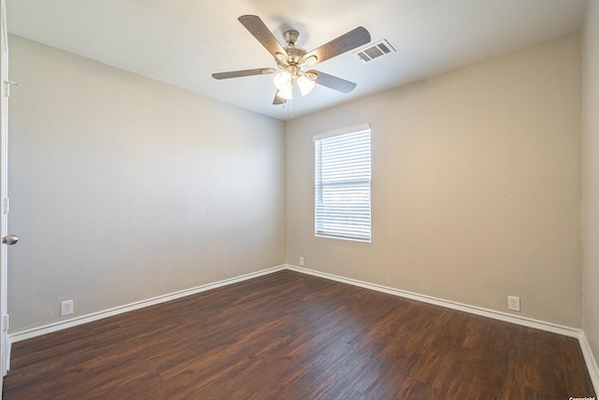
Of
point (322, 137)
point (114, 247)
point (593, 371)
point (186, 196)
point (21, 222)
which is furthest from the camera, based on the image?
point (322, 137)

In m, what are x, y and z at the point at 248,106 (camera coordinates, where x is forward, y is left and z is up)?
(3.97, 0.77, 1.40)

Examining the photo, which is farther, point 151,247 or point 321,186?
point 321,186

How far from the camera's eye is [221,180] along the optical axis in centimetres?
377

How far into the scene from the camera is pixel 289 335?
2.38 meters

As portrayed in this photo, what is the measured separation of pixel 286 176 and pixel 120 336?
125 inches

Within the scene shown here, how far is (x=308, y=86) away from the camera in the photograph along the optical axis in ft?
7.46

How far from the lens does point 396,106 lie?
3.39 metres

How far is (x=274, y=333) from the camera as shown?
2.41 m

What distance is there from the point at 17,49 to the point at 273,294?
347 centimetres

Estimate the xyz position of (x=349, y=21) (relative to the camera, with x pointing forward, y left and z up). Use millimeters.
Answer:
(2134, -401, 1437)

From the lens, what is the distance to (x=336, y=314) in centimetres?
284

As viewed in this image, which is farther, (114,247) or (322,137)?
(322,137)

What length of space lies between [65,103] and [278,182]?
2.89 m

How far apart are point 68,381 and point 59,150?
76.8 inches

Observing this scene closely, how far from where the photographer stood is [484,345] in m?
2.22

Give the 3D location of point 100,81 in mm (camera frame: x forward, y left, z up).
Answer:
(2662, 2036, 1208)

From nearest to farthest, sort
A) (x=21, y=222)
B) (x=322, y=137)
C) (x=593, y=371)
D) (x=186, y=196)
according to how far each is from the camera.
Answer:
(x=593, y=371) → (x=21, y=222) → (x=186, y=196) → (x=322, y=137)

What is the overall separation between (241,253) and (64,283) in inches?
80.3

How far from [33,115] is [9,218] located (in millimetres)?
917

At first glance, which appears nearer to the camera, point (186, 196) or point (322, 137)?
point (186, 196)

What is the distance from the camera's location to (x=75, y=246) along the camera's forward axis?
8.35 feet

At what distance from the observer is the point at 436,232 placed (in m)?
3.09
